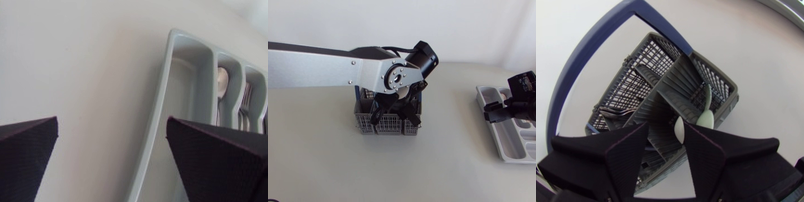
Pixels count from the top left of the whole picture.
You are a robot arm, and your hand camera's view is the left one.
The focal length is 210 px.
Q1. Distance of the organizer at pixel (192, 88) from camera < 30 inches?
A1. Yes

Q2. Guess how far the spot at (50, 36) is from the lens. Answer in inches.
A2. 13.2

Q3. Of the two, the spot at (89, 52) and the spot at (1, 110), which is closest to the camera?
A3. spot at (1, 110)

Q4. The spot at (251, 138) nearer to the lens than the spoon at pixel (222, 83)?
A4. Yes

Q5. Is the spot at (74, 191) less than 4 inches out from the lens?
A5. No

